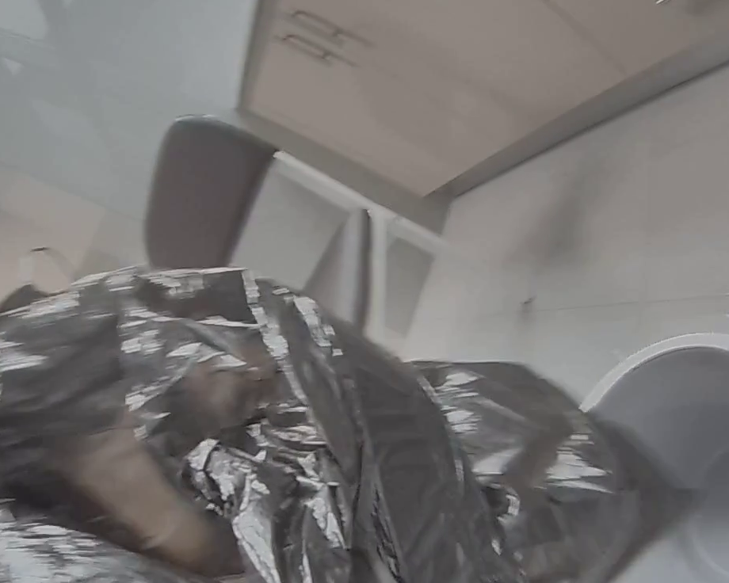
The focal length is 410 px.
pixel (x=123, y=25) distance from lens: 1.042 m
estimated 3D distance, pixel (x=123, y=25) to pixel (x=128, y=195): 0.588 m
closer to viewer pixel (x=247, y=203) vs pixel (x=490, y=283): pixel (x=247, y=203)
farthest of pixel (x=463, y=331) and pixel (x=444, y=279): pixel (x=444, y=279)
